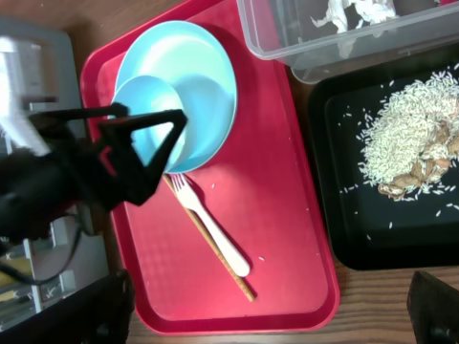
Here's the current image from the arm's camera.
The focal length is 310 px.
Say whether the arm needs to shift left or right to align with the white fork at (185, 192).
Left.
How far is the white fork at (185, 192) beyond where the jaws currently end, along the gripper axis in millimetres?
Approximately 278 mm.
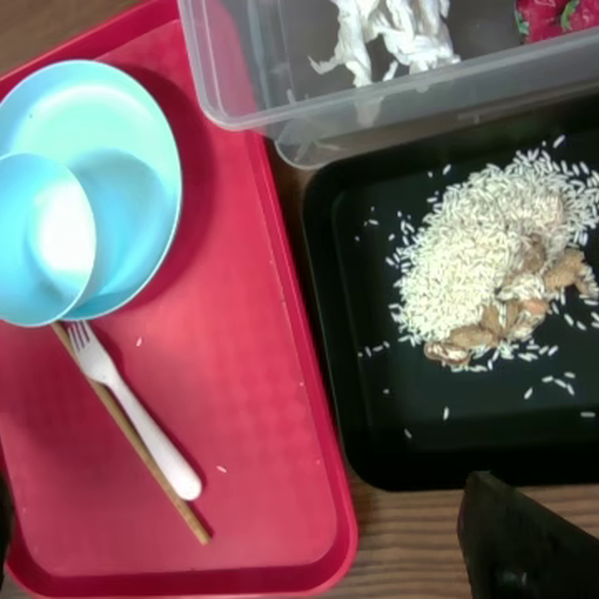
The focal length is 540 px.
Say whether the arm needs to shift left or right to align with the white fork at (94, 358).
Left.
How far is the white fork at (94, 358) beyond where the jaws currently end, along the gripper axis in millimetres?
Approximately 273 mm.
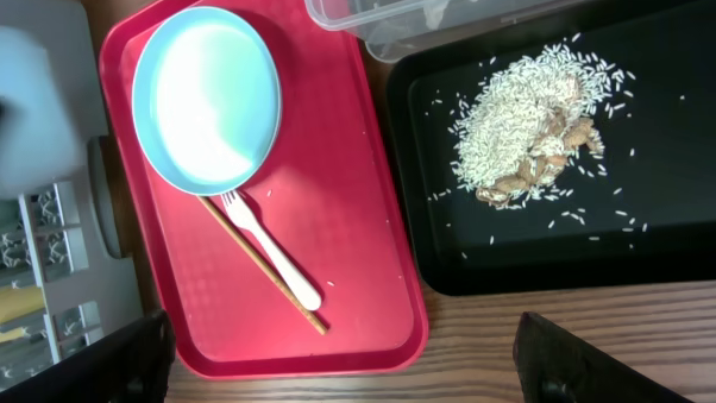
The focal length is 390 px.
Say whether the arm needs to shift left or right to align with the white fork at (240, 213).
Left.
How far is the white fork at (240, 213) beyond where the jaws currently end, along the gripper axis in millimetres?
Approximately 275 mm.
